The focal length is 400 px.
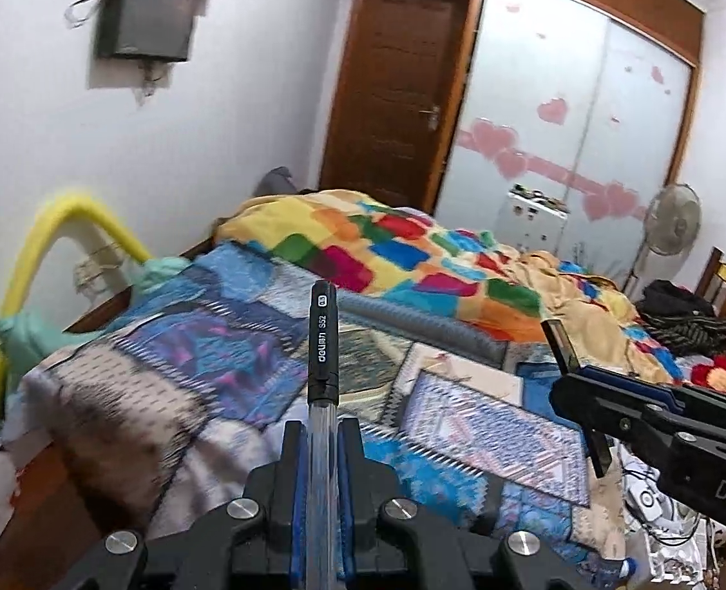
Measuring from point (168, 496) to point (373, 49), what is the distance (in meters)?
3.09

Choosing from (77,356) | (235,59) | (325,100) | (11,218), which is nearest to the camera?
(77,356)

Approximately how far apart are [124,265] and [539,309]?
1373mm

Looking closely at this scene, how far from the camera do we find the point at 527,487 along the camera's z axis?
18.42 inches

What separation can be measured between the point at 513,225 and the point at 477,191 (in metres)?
0.41

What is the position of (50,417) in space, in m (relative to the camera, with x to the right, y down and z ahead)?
(-0.437, 0.164, 0.408)

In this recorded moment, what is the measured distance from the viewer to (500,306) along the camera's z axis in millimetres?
824

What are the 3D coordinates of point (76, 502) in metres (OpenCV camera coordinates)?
(-0.669, 0.479, 0.652)

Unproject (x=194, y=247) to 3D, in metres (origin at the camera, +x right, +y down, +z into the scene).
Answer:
(-0.812, -0.244, 1.801)

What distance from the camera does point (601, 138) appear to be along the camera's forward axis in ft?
6.52

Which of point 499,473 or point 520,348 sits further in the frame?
point 520,348

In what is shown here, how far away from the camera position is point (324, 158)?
10.068 ft

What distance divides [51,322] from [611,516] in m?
1.52

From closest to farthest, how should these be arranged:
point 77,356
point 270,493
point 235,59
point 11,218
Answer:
1. point 270,493
2. point 77,356
3. point 11,218
4. point 235,59

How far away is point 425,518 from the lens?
0.07 metres

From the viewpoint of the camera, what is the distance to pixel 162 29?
95.5cm

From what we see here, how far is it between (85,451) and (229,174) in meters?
1.75

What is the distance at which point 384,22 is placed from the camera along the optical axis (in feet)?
8.18

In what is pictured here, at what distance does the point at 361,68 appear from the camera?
2.69 metres

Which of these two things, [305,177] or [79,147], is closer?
[79,147]

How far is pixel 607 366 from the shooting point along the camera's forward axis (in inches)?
30.01

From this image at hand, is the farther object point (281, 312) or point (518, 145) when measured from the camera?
point (518, 145)

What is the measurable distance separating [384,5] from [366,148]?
120.9cm
